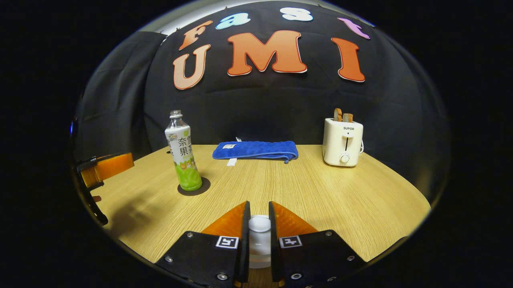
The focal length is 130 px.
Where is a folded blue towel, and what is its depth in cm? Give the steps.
Location: (256, 149)
Edge pixels: (215, 149), (298, 152)
Span in the image = √((298 - 215)² + (152 - 149)²) = 83 px
Actual span ≈ 36.7 cm
Distance from the camera = focal length · actual span / span in the image = 130 · 36.7 / 83 = 57.5 cm
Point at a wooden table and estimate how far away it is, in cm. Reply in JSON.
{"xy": [320, 192], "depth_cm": 25.9}
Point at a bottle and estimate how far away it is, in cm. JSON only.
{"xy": [182, 154], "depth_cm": 24.4}
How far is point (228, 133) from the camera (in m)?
0.684
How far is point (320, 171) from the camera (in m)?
0.367
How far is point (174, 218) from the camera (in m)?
0.175
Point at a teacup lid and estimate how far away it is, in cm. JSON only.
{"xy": [259, 225], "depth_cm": 9.4}
